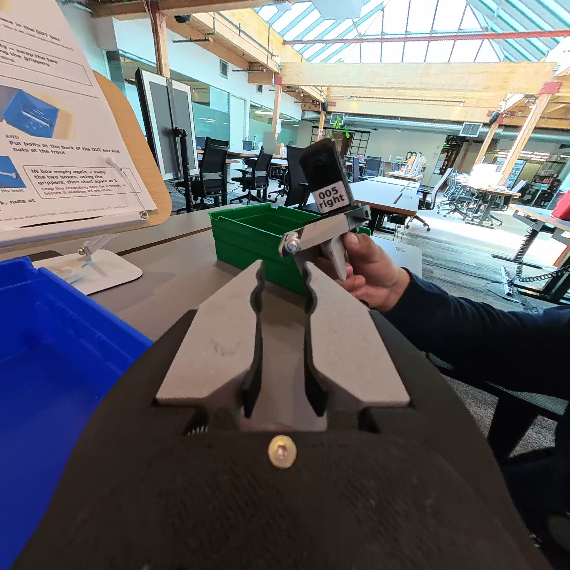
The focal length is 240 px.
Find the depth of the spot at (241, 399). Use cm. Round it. Close to 7 cm.
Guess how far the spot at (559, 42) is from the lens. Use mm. Estimated at 4239 mm.
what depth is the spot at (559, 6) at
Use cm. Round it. 370 cm or so.
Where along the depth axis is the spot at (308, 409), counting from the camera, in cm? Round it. I'd estimate 25 cm.
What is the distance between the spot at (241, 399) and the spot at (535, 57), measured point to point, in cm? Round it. My estimate is 809 cm.
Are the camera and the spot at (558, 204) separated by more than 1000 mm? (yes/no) yes
